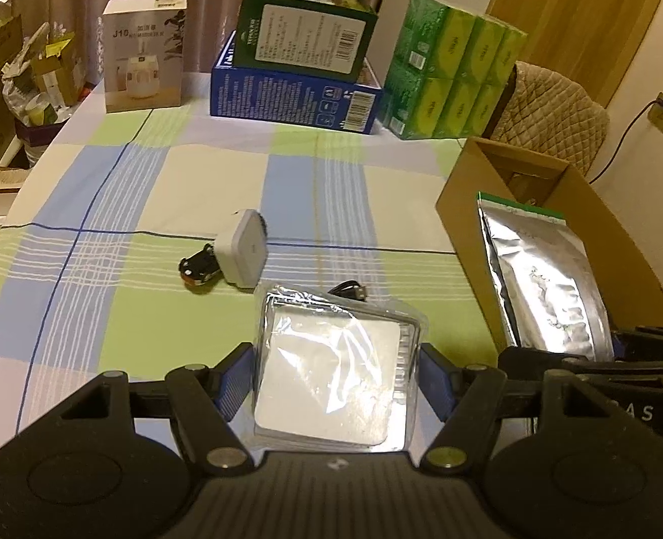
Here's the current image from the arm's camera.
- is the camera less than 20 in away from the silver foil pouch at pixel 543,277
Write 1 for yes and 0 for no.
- 1
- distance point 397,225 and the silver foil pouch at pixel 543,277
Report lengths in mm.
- About 309 mm.
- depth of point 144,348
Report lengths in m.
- About 0.307 m.
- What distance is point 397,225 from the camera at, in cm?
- About 49.6 cm.
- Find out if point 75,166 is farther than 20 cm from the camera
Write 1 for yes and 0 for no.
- 1
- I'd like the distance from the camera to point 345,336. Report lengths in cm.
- About 14.9 cm.
